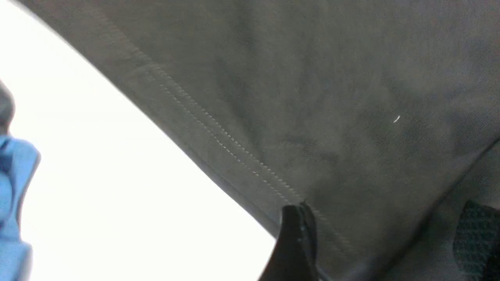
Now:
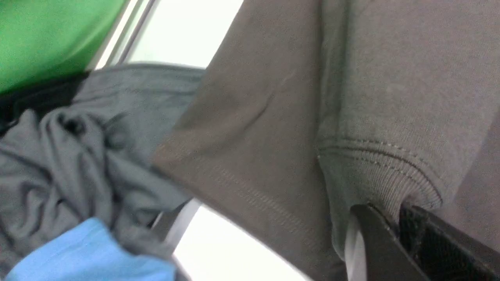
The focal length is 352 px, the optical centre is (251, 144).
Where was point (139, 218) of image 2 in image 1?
out of view
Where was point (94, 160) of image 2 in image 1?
out of view
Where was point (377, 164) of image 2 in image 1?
moved
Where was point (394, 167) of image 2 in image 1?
moved
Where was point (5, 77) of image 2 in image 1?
out of view
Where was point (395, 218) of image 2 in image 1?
on the gripper
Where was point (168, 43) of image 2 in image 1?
out of view
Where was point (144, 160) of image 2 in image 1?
out of view
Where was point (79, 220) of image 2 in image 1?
out of view
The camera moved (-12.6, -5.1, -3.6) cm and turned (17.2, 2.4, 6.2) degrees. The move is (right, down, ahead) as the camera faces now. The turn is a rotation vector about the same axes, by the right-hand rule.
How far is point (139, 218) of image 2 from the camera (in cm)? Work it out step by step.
Match in image 1: out of view, so can't triangulate
Depth ≈ 23.6 cm
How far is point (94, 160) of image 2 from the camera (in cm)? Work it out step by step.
Match in image 1: out of view, so can't triangulate
Depth ≈ 23.5 cm
